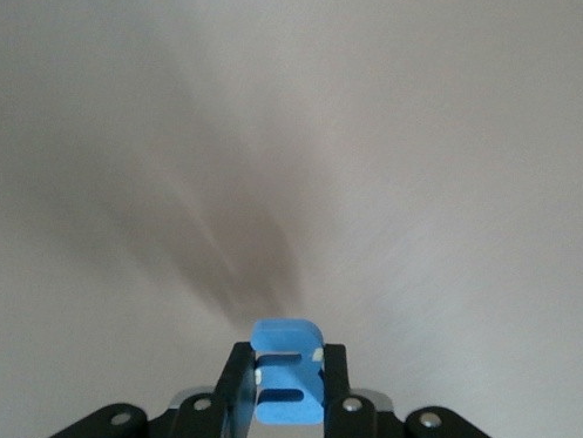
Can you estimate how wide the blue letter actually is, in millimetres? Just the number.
21
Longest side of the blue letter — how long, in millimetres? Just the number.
36
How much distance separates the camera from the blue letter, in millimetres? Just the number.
146
